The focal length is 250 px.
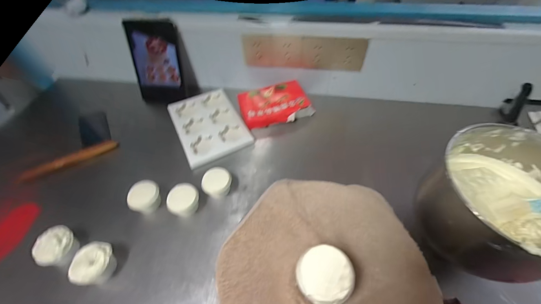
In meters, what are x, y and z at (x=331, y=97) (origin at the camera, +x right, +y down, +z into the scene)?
(0.198, -0.175, 0.798)

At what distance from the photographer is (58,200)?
0.636 metres

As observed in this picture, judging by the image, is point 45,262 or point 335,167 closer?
point 45,262

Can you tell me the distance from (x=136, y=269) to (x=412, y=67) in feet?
2.775

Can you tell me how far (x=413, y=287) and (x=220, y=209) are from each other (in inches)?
15.56

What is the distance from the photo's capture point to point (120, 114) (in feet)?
2.654

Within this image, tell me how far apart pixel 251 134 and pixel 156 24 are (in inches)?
15.06

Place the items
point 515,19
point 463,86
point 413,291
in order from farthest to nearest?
point 463,86 > point 515,19 > point 413,291

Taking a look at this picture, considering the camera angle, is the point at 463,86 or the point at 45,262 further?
the point at 463,86

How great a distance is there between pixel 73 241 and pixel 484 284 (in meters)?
0.799

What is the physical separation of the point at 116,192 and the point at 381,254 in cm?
76.6

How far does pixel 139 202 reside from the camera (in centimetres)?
54.3

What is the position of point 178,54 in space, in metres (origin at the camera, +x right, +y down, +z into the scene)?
(-0.263, -0.281, 0.712)

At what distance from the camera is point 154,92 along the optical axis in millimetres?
771

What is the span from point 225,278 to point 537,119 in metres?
0.880

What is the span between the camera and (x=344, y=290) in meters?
0.273

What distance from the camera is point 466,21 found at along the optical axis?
0.623 metres

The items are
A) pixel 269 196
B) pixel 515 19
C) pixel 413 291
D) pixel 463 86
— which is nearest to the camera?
pixel 413 291

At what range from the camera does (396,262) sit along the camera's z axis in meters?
0.361

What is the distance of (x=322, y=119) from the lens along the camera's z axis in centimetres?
84.7

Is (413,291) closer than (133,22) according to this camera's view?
Yes

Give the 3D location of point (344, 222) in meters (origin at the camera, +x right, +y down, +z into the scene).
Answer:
(0.121, 0.115, 0.406)

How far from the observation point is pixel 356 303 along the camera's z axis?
336mm
